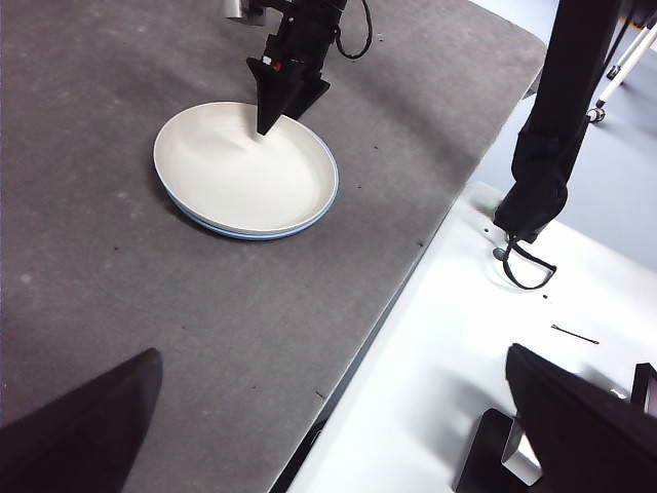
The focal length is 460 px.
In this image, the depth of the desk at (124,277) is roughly 451 mm.
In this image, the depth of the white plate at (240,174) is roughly 552 mm.
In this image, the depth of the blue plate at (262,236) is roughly 499 mm.
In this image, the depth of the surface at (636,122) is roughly 2128 mm.
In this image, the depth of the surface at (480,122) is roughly 717 mm.
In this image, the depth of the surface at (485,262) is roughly 554 mm.
